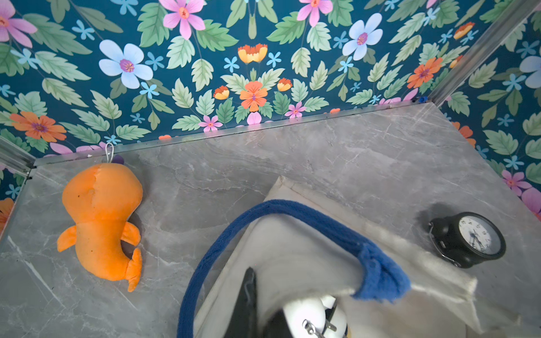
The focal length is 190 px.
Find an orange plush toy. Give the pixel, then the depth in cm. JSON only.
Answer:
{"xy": [99, 222], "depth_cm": 32.7}

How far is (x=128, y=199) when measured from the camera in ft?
1.178

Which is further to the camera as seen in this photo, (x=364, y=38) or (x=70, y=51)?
(x=364, y=38)

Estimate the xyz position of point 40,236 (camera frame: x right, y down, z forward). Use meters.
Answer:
(-0.446, 0.125, 0.378)

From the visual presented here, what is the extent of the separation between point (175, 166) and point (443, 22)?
0.701 m

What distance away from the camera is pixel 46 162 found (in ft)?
1.523

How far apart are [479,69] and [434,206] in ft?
1.341

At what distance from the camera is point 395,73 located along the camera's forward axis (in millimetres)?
517

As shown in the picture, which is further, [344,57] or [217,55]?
[344,57]

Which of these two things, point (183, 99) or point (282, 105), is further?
point (282, 105)

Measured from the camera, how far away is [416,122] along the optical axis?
1.789 ft

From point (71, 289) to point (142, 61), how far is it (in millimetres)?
415

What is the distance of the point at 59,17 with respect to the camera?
0.960 feet

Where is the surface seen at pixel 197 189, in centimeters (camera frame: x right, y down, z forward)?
(-14.7, 4.2, 43.2)

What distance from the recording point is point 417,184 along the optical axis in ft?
1.474

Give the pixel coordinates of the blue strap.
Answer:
(278, 206)

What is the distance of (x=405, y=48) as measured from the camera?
463mm

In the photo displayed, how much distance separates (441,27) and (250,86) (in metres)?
0.464

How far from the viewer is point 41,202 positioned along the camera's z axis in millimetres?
413
